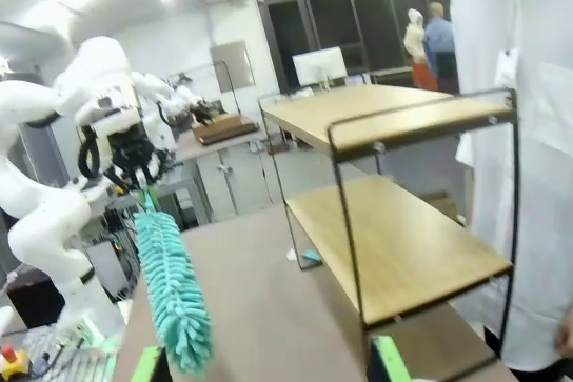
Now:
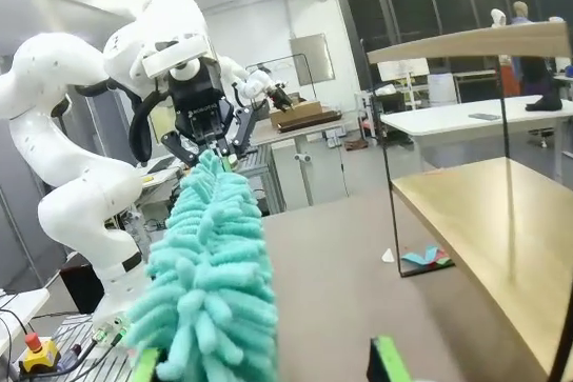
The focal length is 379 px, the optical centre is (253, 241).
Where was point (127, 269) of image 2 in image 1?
[84, 283]
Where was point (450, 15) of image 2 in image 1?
[370, 16]
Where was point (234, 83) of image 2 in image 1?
[158, 101]
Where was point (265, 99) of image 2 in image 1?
[188, 115]
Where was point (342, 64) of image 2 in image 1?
[262, 70]
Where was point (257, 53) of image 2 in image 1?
[179, 62]
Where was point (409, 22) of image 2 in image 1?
[327, 26]
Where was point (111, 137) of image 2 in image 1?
[39, 156]
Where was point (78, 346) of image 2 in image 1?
[46, 353]
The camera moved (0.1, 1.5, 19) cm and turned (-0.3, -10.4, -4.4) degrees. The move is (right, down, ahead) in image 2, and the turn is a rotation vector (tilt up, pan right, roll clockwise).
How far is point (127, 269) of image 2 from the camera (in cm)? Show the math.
In image 1: (84, 283)
Lens distortion: too large to triangulate
Depth by eye ≈ 80.6 cm
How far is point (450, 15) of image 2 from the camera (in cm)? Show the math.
In image 1: (370, 16)
Lens distortion: too large to triangulate
Depth by eye ≈ 494.9 cm
